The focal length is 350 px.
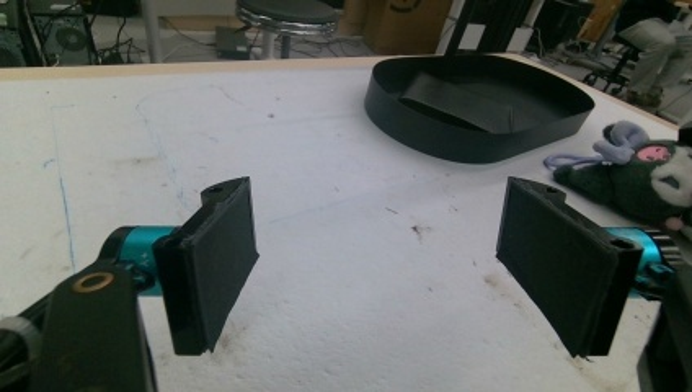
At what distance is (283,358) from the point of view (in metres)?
0.14

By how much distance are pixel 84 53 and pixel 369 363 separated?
155.5 centimetres

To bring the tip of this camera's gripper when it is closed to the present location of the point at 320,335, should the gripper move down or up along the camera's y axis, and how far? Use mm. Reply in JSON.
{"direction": "down", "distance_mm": 53}

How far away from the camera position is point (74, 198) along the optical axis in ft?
0.60

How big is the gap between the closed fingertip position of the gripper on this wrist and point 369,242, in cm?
9.0

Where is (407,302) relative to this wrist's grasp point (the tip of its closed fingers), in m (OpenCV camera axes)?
(0.020, 0.046, 0.060)

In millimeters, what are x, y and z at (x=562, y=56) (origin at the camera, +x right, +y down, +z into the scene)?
(2184, -1390, 3514)

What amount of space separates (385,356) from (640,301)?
0.17 m

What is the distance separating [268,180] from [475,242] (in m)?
0.14

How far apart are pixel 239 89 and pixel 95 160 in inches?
5.80

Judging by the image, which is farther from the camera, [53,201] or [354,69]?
[354,69]

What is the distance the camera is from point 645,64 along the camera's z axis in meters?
2.56

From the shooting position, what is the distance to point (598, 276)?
0.225 ft

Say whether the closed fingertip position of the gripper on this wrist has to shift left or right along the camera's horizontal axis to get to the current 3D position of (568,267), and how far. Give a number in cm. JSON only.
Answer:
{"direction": "right", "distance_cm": 3.9}

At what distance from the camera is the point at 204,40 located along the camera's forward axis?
2.10 meters

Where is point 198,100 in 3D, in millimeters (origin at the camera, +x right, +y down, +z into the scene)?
(-121, -78, 292)

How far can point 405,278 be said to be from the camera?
0.606ft

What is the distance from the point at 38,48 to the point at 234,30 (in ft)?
3.83

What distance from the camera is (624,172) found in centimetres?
26.7

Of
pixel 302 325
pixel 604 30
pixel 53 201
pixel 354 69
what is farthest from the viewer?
pixel 604 30

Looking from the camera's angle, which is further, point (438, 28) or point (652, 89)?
point (652, 89)

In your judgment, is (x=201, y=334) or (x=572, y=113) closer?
(x=201, y=334)

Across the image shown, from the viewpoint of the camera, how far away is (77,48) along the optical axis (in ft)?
4.03

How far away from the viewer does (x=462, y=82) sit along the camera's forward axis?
0.45 m

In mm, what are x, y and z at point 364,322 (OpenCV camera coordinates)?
(9, 58, 159)

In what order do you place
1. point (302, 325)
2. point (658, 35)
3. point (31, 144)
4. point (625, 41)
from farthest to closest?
point (625, 41) > point (658, 35) > point (31, 144) > point (302, 325)

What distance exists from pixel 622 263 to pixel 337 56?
250.0 cm
